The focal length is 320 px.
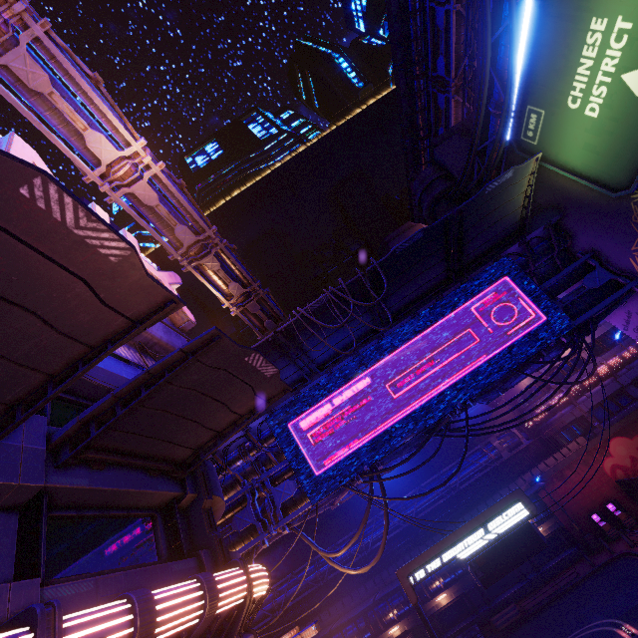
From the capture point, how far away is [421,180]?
23297 millimetres

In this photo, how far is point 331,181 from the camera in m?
74.4

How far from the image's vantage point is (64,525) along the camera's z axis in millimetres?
6660

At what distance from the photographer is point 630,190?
38.9 ft

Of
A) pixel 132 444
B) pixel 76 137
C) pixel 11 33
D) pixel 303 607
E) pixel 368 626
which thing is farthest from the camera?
pixel 303 607

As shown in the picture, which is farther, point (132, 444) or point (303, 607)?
point (303, 607)

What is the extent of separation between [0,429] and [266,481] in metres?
11.7

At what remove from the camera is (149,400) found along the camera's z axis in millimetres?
7207

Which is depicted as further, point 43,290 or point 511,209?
point 511,209

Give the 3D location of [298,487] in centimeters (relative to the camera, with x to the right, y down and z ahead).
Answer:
(-97, 802, 1514)

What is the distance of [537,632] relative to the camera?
20641mm

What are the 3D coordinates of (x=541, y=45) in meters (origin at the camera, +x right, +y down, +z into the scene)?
(8.17, -10.03, 11.70)

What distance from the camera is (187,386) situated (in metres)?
7.52

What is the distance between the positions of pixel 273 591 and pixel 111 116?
40298 mm

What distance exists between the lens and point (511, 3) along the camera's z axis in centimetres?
1090

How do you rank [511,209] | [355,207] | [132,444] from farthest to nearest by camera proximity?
[355,207]
[511,209]
[132,444]

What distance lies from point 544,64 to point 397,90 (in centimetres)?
3549

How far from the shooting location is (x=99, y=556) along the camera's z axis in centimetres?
691

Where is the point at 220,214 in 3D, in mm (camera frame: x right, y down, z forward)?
(-23298, -24717, 75688)

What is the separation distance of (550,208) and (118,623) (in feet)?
69.4

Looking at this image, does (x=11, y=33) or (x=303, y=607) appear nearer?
(x=11, y=33)

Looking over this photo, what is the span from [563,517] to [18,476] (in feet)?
123

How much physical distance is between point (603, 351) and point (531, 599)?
80.3ft
